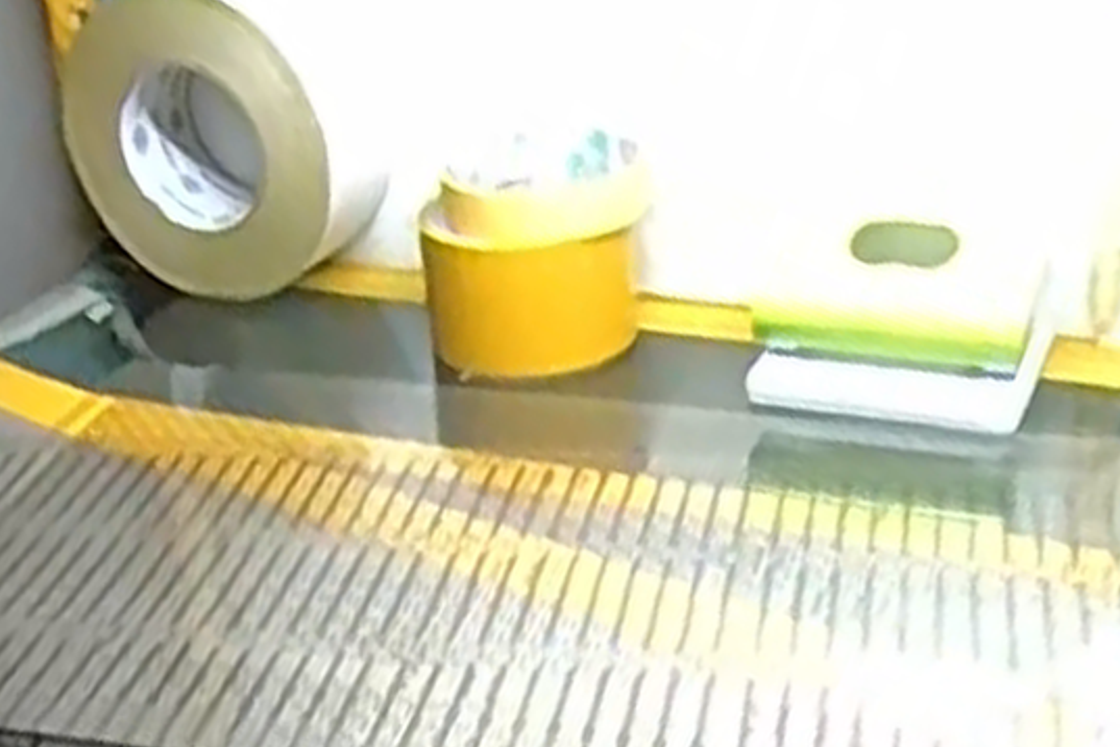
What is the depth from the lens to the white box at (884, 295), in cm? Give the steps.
Opposite edges: (751, 311), (1058, 311)
Actual size across the line of sight ≈ 11.2 cm
Size in the image = 1058 - 751 = 307 px
Focal length ≈ 1640 px
Distance from the camera = focal length × actual size / size in the image = 1640 × 11.2 / 307 = 59.8 cm
